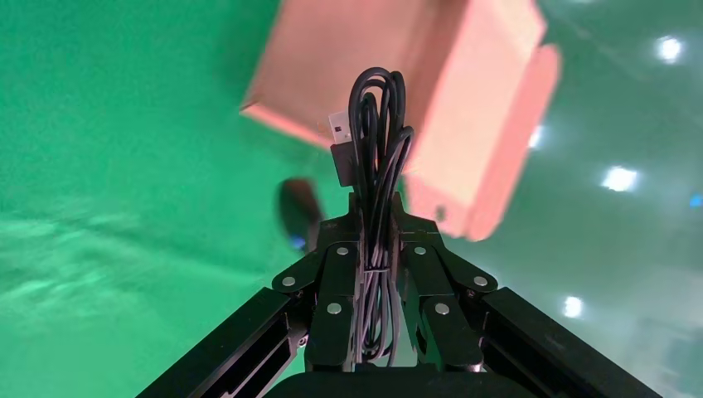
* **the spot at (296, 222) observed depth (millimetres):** 416
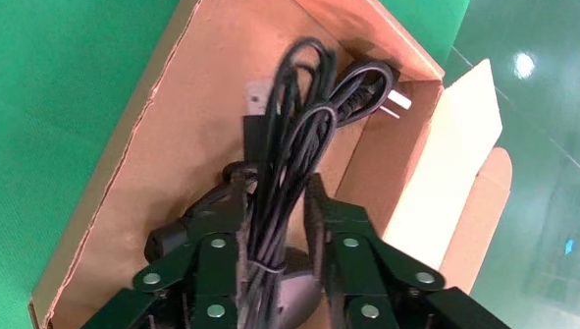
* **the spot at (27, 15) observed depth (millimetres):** 203
